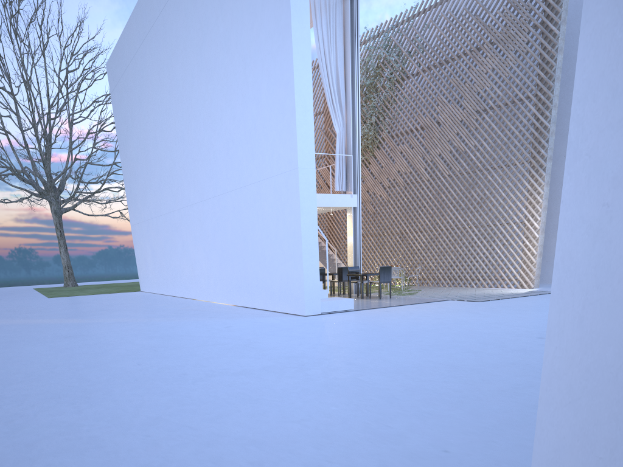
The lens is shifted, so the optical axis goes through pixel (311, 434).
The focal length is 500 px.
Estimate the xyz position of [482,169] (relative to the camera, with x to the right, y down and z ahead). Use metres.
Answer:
(2.53, -3.93, 7.42)

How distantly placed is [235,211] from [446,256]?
150 inches

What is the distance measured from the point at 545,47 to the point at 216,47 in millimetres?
4193

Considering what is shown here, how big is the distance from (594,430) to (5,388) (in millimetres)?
2874

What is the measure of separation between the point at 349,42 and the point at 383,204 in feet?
9.19

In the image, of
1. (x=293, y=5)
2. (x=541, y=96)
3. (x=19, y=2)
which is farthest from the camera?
(x=19, y=2)

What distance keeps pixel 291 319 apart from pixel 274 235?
1.08 meters

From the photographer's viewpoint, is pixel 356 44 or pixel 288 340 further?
pixel 356 44

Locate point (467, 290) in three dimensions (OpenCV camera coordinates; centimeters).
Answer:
(228, -210, 731)

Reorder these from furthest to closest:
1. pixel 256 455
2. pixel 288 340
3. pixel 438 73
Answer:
pixel 438 73
pixel 288 340
pixel 256 455

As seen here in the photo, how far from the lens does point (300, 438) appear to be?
1746 mm

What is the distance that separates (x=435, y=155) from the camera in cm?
800

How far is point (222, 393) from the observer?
93.4 inches

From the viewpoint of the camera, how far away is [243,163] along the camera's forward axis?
5.72 metres

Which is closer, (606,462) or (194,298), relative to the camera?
(606,462)

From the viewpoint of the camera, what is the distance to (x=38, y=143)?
1340 cm

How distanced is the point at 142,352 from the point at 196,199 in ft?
15.2

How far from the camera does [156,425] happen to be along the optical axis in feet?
6.43

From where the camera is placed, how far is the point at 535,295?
626 cm

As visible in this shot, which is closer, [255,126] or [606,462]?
[606,462]

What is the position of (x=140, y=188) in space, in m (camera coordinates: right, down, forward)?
(-3.29, -4.75, 9.65)

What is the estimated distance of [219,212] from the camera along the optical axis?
21.7 feet

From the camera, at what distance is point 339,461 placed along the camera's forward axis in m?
1.53
